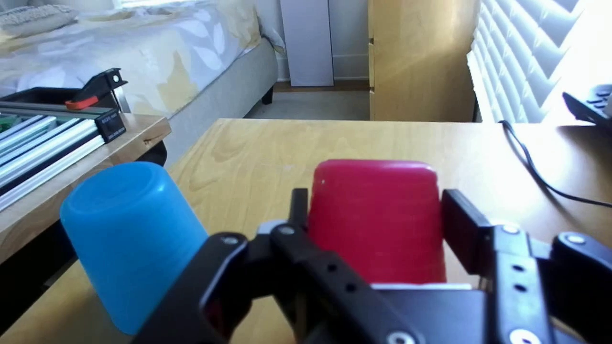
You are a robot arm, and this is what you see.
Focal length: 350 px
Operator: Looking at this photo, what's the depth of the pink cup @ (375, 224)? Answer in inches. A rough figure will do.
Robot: 6 inches
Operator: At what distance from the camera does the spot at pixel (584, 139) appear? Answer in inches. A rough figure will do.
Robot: 13 inches
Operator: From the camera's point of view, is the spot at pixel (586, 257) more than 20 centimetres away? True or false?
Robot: false
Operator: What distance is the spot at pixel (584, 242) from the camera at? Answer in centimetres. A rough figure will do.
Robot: 11 centimetres
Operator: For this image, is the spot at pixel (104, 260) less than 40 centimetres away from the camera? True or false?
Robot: true
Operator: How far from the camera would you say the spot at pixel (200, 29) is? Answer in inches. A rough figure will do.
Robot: 65 inches
